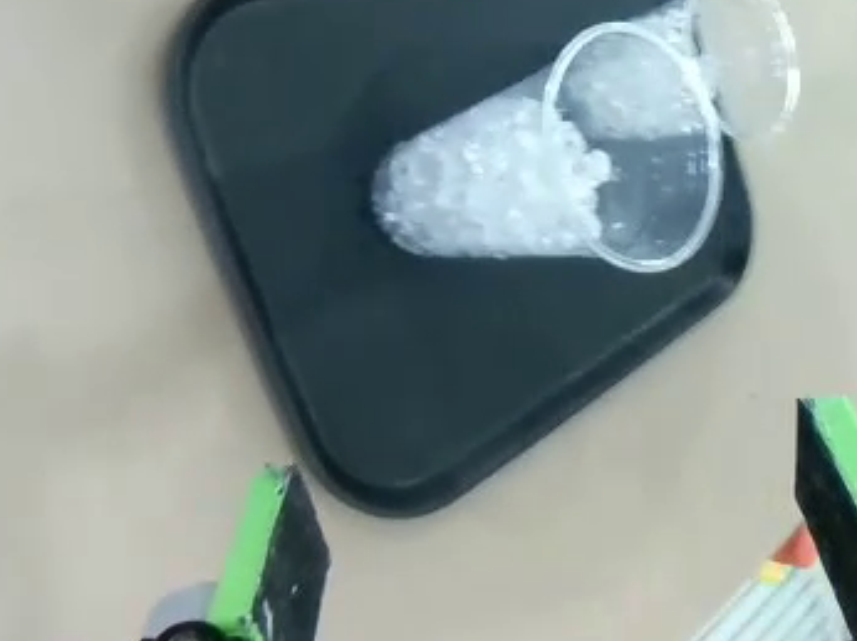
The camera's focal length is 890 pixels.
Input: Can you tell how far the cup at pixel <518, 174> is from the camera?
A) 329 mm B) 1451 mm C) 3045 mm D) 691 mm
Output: A) 329 mm
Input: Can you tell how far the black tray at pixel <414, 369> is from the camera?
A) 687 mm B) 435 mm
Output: B) 435 mm
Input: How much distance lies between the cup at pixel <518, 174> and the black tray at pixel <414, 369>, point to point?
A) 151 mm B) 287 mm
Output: A) 151 mm
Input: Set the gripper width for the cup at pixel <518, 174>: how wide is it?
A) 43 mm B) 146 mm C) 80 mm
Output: C) 80 mm
